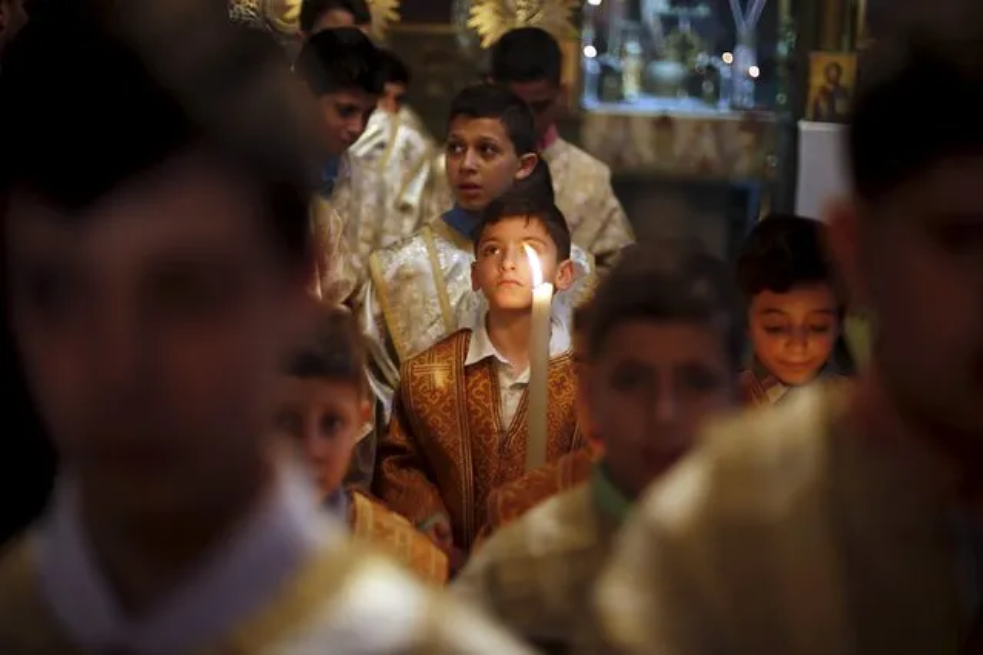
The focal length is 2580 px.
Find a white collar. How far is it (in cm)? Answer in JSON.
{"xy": [489, 348], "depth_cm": 462.1}
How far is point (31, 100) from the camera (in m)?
2.64
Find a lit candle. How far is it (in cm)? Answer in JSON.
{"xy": [539, 363], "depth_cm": 363.7}
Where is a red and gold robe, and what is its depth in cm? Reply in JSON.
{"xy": [462, 437], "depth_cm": 460.7}
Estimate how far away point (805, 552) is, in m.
2.68
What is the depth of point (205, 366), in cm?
259.5
